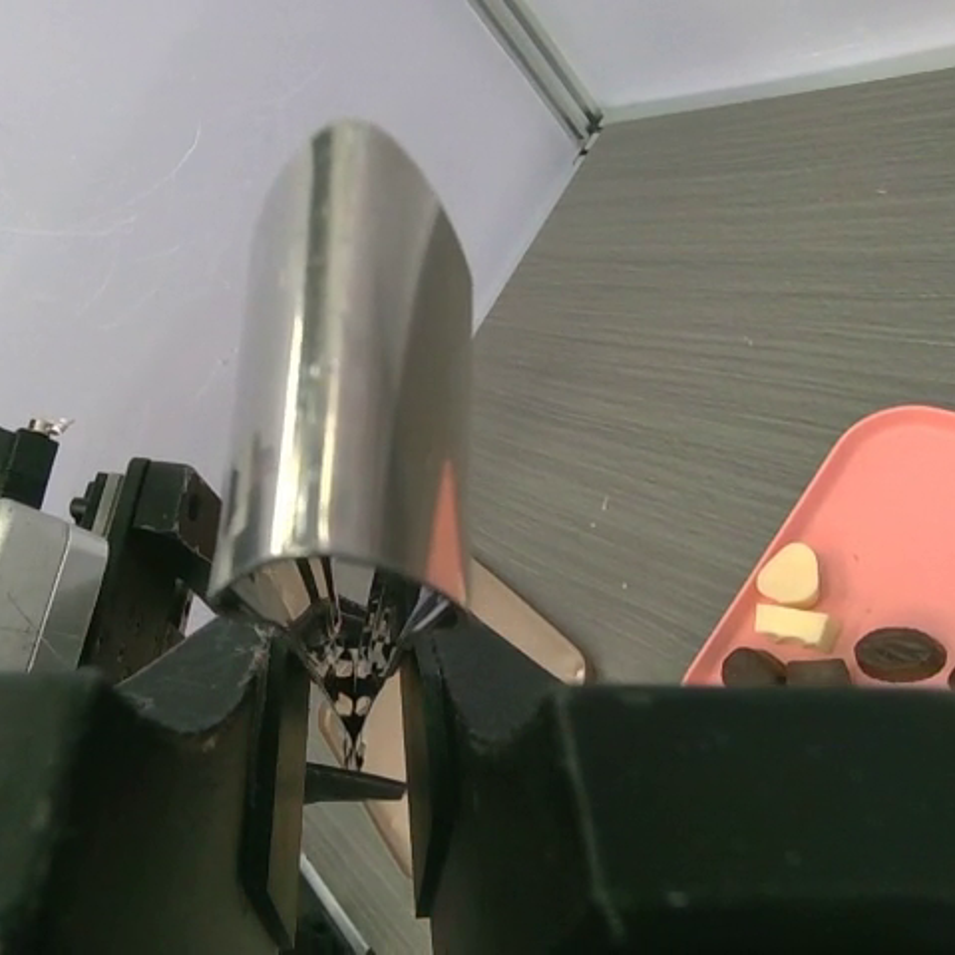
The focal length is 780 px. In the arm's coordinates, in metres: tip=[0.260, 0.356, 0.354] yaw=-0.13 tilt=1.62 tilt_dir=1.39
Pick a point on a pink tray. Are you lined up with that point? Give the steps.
Pink tray: pixel (902, 512)
Spot straight below the gripper: (903, 923)
Error right in the picture ≈ 0.080 m
Error up in the picture ≈ 0.176 m
Picture right, in the arm's axes = (cos(yaw), sin(yaw)) = (cos(-0.13), sin(-0.13)) = (0.992, -0.130)
Picture up, in the arm's axes = (-sin(yaw), cos(yaw)) = (0.130, 0.992)
Move = error right · picture right + error up · picture up = 0.080 · (0.992, -0.130) + 0.176 · (0.130, 0.992) = (0.102, 0.164) m
New position = tip + move = (0.260, 0.356) + (0.102, 0.164) = (0.362, 0.520) m
Distance to move = √(0.102² + 0.164²) = 0.193 m
Lined up (within 0.02 m)? 0.193 ≥ 0.02, so no
